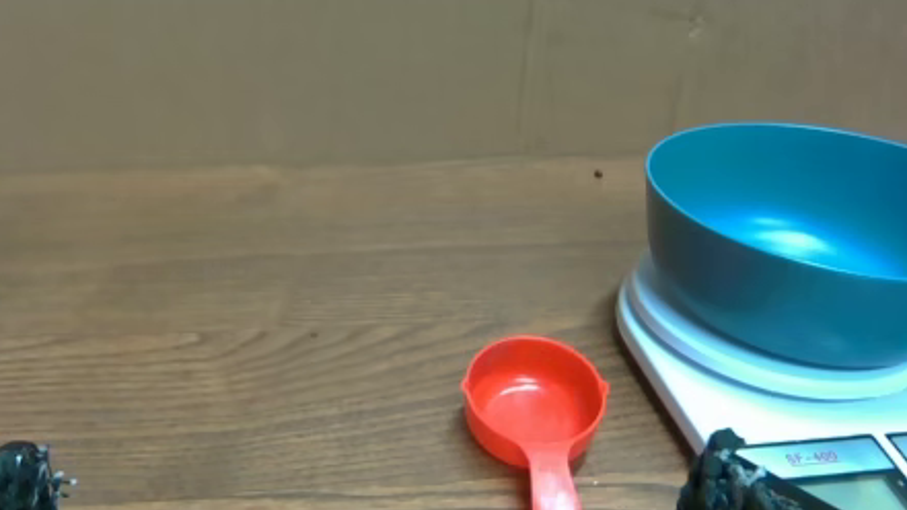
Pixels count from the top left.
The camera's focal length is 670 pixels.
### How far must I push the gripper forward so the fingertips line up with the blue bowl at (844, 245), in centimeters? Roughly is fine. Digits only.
28

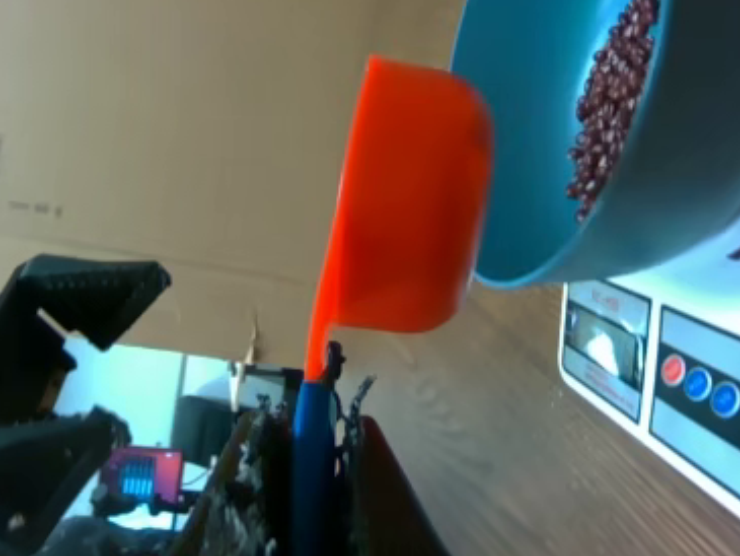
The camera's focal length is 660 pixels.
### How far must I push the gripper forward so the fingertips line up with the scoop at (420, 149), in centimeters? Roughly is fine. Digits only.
5

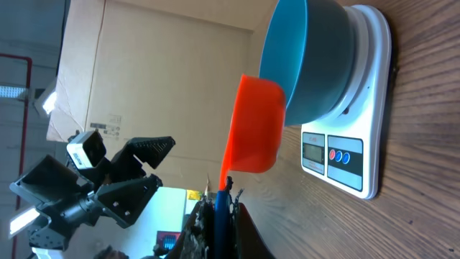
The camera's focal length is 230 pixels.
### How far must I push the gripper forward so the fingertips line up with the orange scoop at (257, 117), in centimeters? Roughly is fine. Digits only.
5

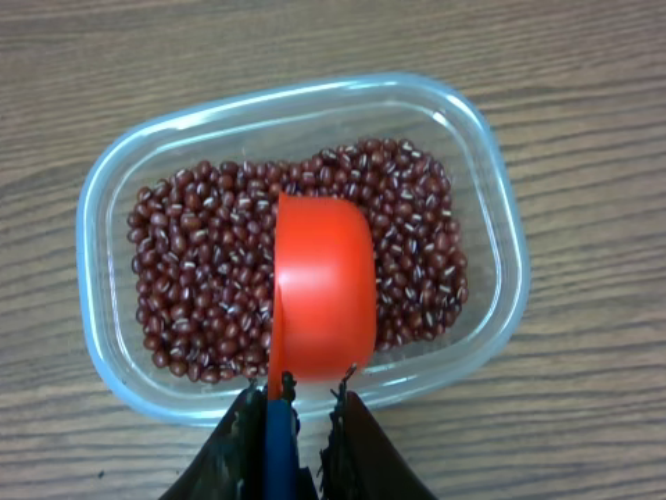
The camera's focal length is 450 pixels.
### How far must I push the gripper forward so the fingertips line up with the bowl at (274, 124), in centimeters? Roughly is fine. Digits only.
11

